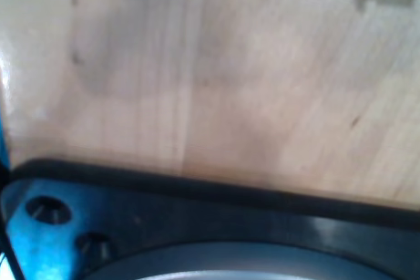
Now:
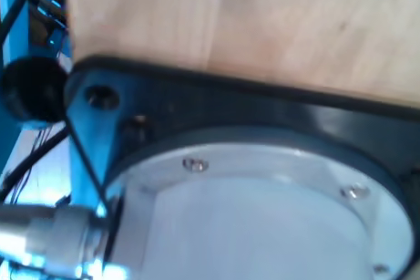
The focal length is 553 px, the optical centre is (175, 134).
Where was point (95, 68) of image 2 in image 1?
[37, 178]
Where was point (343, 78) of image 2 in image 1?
[358, 183]
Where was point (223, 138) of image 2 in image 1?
[206, 261]
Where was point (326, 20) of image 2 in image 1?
[333, 115]
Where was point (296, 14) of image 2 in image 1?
[293, 108]
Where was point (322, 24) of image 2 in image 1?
[327, 119]
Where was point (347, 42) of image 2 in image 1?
[361, 140]
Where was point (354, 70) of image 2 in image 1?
[372, 173]
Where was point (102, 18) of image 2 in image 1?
[42, 117]
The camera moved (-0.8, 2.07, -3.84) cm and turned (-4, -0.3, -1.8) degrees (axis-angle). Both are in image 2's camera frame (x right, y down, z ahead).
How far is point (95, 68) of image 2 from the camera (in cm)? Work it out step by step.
In image 1: (37, 178)
Lens distortion: small
Without the rotation = (37, 178) rotated by (4, 0.3, 1.8) degrees = (40, 135)
Shift in y = 135 - 68 = 67 px
Pixels from centre = 135 - 134 = 1 px
Depth = (focal length * move down - pixels from centre * move ahead) / shift = (553 * 2.07 - 1 * (-3.84)) / 67 = (1144.71 - (-3.84)) / 67 = 1148.55 / 67 = 17.1 cm
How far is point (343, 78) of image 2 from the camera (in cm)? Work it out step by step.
In image 1: (358, 183)
Lens distortion: small
Without the rotation = (358, 183) rotated by (4, 0.3, 1.8) degrees = (359, 150)
Shift in y = 150 - 78 = 72 px
Pixels from centre = 150 - 134 = 16 px
Depth = (focal length * move down - pixels from centre * move ahead) / shift = (553 * 2.07 - 16 * (-3.84)) / 72 = (1144.71 - (-61.44)) / 72 = 1206.15 / 72 = 16.8 cm
